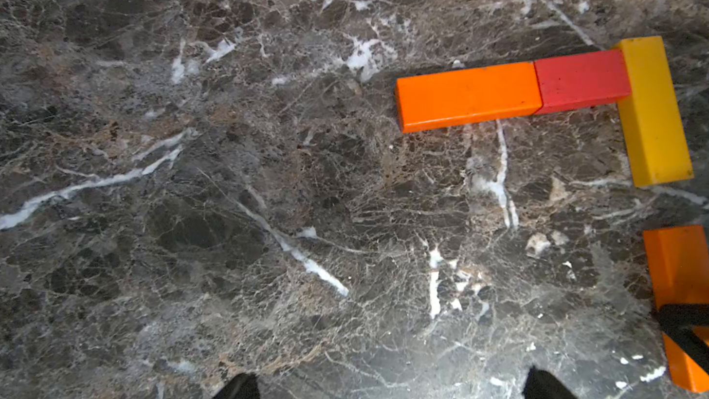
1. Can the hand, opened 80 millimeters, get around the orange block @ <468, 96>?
Yes
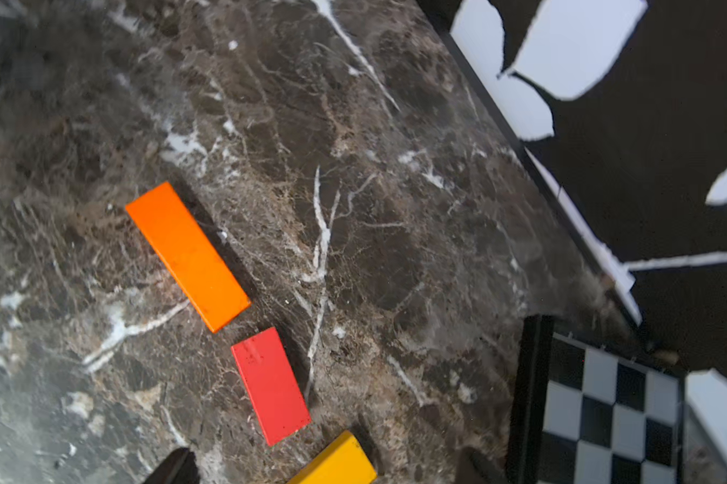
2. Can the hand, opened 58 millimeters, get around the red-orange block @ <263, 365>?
Yes
